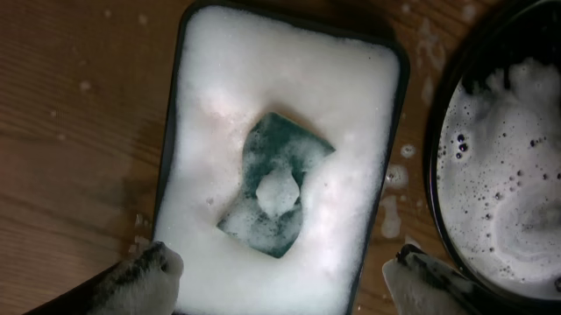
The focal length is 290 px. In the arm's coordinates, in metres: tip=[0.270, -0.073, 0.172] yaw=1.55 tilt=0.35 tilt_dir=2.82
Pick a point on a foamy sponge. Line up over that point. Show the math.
Foamy sponge: at (285, 150)
Where the gripper would land: (263, 175)
Offset right in the picture ~ 0.019 m
Offset up in the picture ~ 0.021 m
Picture right, in the arm's axes = (cos(yaw), sin(yaw)) = (cos(1.55), sin(1.55)) = (0.021, 1.000)
Picture up, in the arm's axes = (-sin(yaw), cos(yaw)) = (-1.000, 0.021)
Move = offset right * picture right + offset up * picture up = 0.019 * (0.021, 1.000) + 0.021 * (-1.000, 0.021) = (-0.021, 0.019) m
New position = tip + move = (0.270, -0.073) + (-0.021, 0.019) = (0.249, -0.054) m
Length of the move = sqrt((-0.021)**2 + 0.019**2) = 0.028 m
Lined up already (within 0.02 m)? 0.028 >= 0.02, so no
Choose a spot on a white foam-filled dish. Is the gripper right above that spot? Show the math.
White foam-filled dish: at (261, 66)
Where the gripper would land: (263, 175)
Offset right in the picture ~ -0.002 m
Offset up in the picture ~ 0.090 m
Picture right, in the arm's axes = (cos(yaw), sin(yaw)) = (cos(1.55), sin(1.55)) = (0.021, 1.000)
Picture up, in the arm's axes = (-sin(yaw), cos(yaw)) = (-1.000, 0.021)
Move = offset right * picture right + offset up * picture up = -0.002 * (0.021, 1.000) + 0.090 * (-1.000, 0.021) = (-0.090, 0.000) m
New position = tip + move = (0.270, -0.073) + (-0.090, 0.000) = (0.180, -0.073) m
Length of the move = sqrt((-0.090)**2 + 0.000**2) = 0.090 m
Lined up (within 0.02 m)? 0.090 >= 0.02, so no
